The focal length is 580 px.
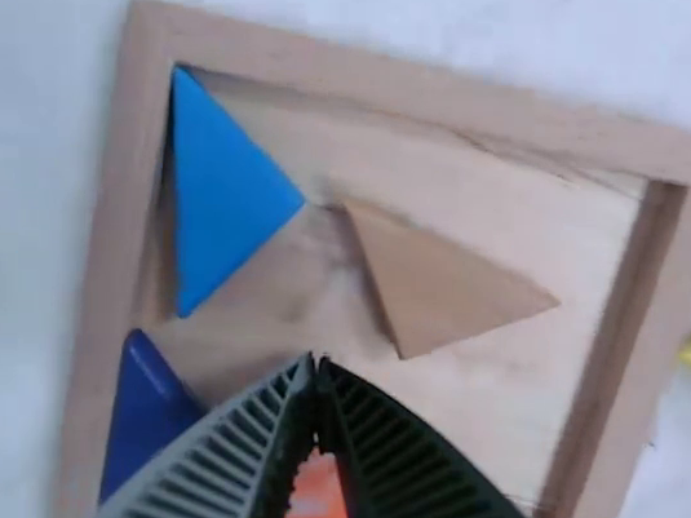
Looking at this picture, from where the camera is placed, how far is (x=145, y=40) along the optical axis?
0.347 feet

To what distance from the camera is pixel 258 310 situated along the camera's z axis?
0.121 meters

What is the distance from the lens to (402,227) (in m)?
0.118

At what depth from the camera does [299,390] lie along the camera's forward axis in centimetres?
11.0

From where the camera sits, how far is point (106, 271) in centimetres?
11.3

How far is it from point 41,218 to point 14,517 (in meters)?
0.067

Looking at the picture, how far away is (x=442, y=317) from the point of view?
12.2cm

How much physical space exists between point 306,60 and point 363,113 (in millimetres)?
15

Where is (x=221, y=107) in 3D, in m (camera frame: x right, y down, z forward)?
(-0.023, -0.028, 0.109)

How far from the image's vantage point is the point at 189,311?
0.113 m

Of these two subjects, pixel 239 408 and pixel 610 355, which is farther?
pixel 610 355

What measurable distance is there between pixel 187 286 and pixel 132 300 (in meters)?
0.013

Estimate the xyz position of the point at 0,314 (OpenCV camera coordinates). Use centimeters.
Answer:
(-7.1, 1.1, 12.1)

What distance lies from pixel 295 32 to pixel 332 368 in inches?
2.49

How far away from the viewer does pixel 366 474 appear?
0.091 metres

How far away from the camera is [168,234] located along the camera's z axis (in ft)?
0.382

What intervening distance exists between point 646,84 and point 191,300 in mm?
99

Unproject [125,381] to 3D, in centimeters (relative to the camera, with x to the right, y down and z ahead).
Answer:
(-4.4, 2.5, 11.7)

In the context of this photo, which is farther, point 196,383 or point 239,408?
point 196,383

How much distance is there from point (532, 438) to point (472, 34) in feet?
0.281
